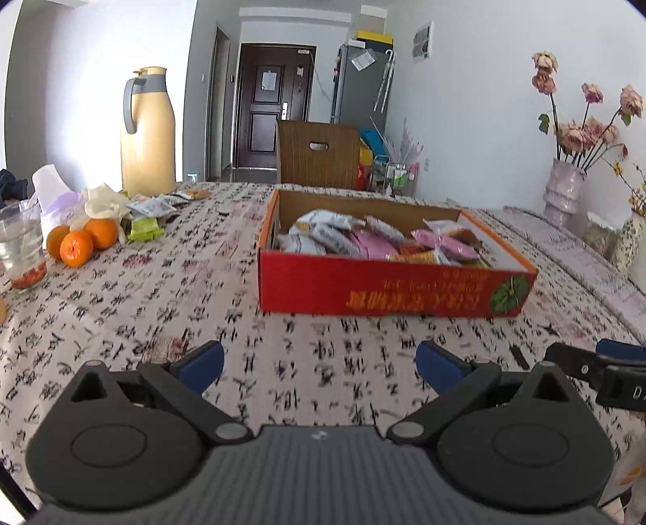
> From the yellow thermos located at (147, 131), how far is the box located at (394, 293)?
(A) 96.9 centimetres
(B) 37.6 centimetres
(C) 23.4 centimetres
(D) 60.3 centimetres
(D) 60.3 centimetres
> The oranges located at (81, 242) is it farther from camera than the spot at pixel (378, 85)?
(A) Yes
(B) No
(B) No
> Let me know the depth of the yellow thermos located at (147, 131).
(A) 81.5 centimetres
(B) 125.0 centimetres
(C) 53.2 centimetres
(C) 53.2 centimetres
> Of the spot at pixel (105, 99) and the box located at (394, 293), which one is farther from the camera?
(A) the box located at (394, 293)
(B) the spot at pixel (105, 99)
(B) the spot at pixel (105, 99)
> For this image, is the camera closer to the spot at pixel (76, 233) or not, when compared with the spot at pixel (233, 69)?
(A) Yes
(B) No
(A) Yes
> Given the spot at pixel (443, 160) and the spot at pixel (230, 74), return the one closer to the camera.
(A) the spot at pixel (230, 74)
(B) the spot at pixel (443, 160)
(B) the spot at pixel (443, 160)
